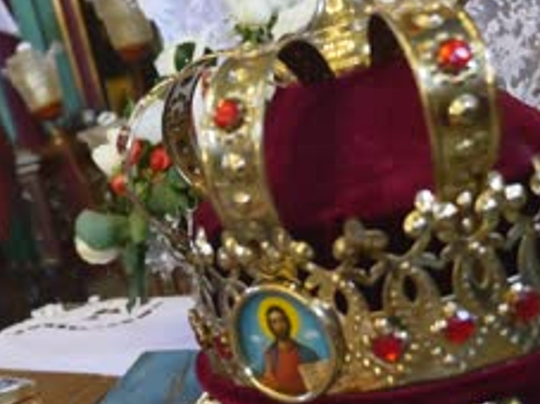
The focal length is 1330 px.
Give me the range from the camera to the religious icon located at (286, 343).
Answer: 55.7 centimetres.
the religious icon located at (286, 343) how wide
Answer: 5.1 centimetres.
